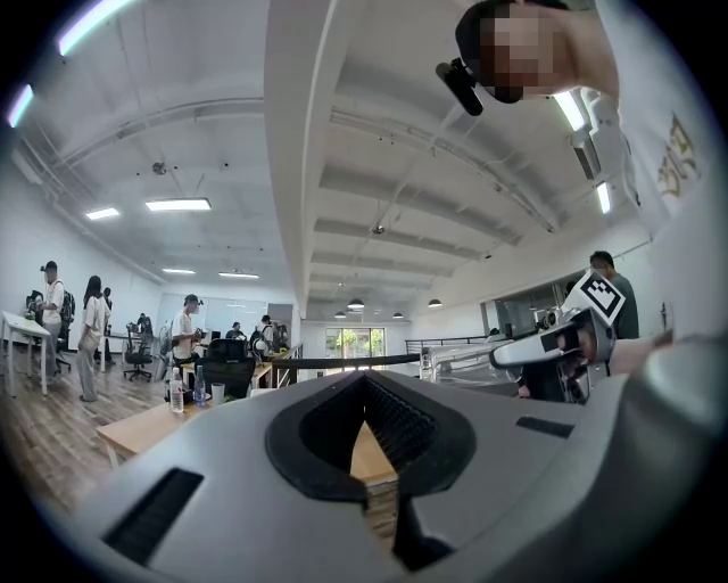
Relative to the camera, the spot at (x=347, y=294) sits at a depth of 648 cm.
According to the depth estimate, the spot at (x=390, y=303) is 676 cm from the camera.
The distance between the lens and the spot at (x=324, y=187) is 253 cm.
